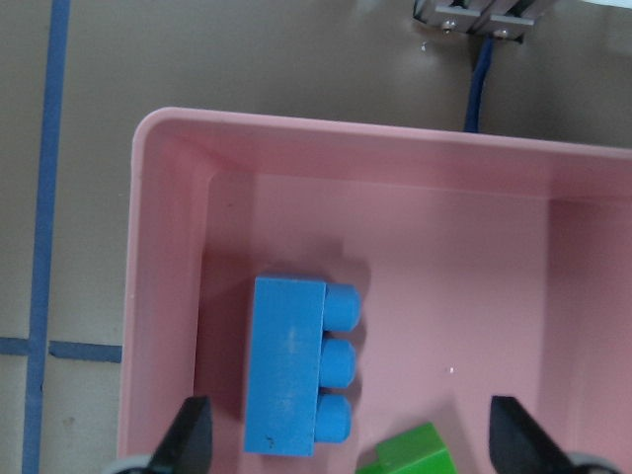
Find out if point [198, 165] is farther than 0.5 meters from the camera No.
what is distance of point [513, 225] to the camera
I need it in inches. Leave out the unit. 12.7
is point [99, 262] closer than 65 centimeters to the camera Yes.
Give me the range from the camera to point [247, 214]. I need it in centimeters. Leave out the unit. 31.1
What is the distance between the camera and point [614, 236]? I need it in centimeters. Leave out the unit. 33.0
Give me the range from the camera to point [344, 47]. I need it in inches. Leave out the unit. 12.4
